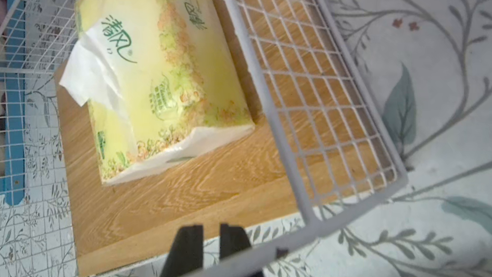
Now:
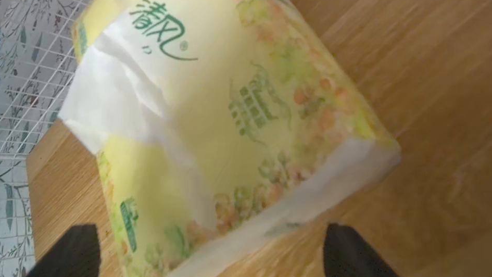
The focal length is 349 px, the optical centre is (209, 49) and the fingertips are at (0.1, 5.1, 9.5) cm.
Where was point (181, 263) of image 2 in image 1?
[124, 170]
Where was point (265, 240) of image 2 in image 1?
[177, 162]
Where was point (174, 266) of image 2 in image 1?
[121, 170]
